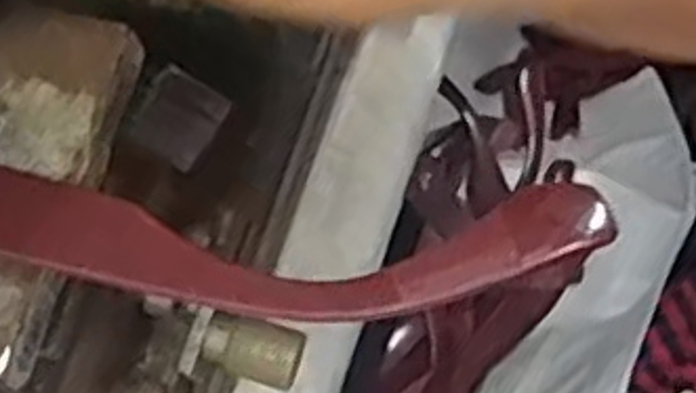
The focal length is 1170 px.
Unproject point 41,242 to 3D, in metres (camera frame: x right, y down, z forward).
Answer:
(-0.060, 0.009, 0.225)

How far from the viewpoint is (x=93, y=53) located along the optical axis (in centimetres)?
25.4

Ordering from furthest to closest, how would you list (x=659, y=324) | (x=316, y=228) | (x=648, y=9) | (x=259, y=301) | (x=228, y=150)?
(x=659, y=324) > (x=316, y=228) > (x=228, y=150) > (x=648, y=9) > (x=259, y=301)

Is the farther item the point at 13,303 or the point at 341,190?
the point at 341,190

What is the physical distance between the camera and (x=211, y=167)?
39.6 centimetres

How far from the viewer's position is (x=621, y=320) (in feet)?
1.826

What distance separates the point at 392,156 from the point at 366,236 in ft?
0.110

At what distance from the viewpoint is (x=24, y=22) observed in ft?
0.824

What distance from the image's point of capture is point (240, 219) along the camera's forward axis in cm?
39.9

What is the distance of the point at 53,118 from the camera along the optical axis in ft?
0.807

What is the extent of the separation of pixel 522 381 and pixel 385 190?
146mm

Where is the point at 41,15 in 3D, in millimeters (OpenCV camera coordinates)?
(-67, -39, 251)

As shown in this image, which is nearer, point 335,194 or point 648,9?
point 648,9

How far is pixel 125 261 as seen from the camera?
0.222 metres

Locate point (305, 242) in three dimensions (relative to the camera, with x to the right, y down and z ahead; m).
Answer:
(-0.016, 0.018, 0.457)

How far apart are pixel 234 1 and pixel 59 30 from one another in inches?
1.83

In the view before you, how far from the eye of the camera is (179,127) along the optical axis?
393mm

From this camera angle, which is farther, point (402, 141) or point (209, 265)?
point (402, 141)

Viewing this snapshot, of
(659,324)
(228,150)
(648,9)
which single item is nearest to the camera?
(648,9)

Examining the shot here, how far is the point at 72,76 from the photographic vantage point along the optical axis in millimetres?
254

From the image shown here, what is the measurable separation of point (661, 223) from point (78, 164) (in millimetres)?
423

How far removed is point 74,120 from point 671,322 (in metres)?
0.377

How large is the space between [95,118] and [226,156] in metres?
0.154
